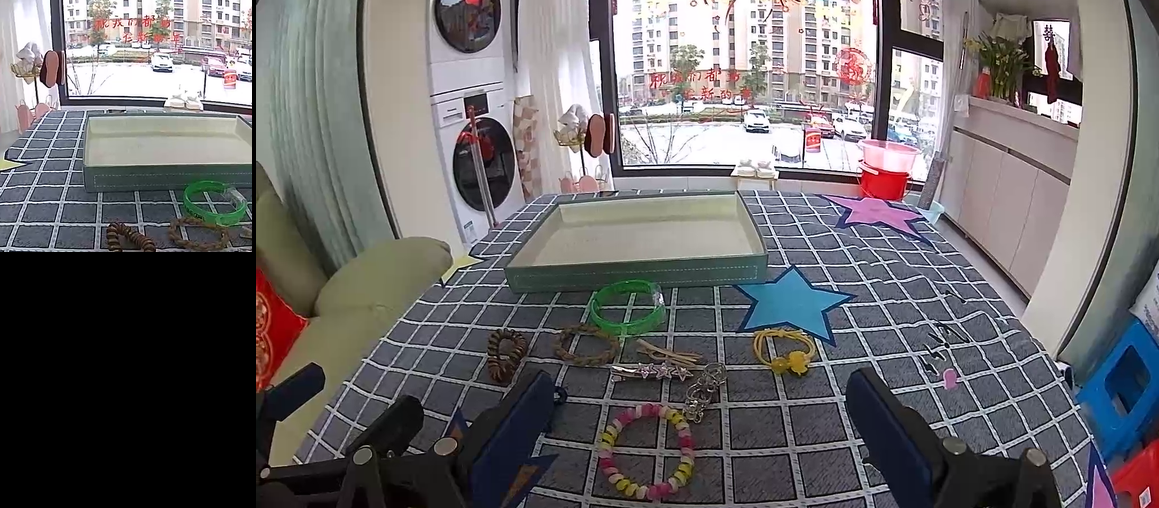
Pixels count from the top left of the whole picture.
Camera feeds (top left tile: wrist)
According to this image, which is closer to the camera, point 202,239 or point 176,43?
point 202,239

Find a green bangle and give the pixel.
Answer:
(215, 203)

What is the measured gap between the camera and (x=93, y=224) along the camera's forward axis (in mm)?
284

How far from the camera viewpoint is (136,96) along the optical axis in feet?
7.62

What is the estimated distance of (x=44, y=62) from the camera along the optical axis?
1.82 meters

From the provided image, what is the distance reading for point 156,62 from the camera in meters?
2.23

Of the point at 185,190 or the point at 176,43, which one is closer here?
the point at 185,190

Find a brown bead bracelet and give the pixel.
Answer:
(130, 250)

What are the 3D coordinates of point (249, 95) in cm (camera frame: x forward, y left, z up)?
(223.1, -98.9, 28.9)

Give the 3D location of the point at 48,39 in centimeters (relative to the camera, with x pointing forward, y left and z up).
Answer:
(208.1, 54.5, 66.0)

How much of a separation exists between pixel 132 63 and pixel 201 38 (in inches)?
22.24

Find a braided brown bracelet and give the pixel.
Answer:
(198, 234)

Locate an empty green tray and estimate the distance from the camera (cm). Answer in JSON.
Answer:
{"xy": [189, 176], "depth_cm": 34.5}

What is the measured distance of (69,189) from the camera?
0.35m

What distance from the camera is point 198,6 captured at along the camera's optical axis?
2054 millimetres

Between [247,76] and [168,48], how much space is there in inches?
25.74

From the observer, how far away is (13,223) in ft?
0.93

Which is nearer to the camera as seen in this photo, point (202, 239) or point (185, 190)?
point (202, 239)

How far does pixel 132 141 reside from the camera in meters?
0.49

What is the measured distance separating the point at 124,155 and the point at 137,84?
1901mm

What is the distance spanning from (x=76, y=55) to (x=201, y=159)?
6.469 feet
